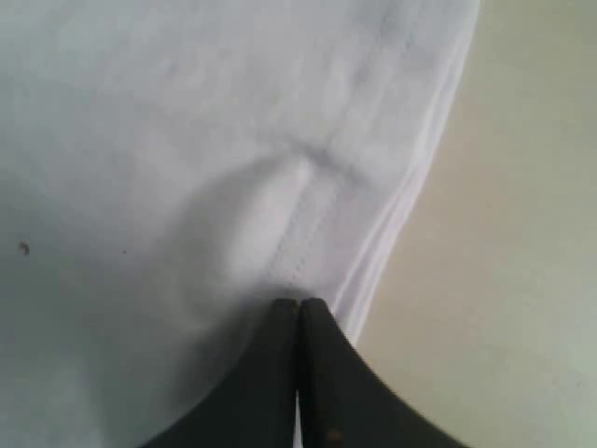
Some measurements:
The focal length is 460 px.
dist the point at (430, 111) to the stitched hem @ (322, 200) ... 4 cm
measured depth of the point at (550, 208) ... 13 cm
